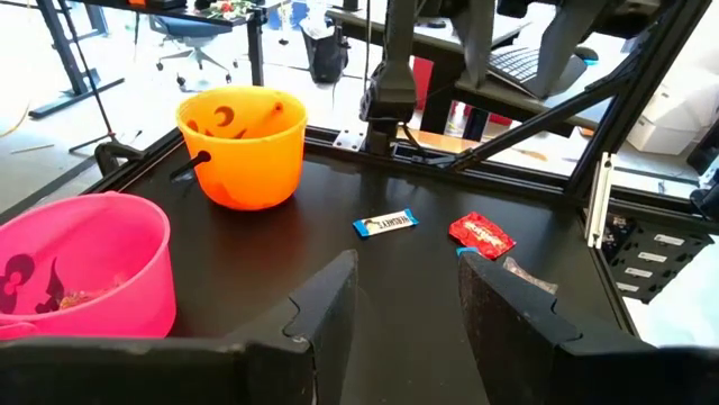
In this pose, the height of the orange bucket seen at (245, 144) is 13.3 cm.
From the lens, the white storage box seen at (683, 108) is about 254.2 cm away.
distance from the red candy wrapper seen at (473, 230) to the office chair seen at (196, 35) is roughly 290.6 cm
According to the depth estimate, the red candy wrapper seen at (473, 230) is 54.9 cm from the camera.
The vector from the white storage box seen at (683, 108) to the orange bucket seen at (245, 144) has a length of 325.5 cm.
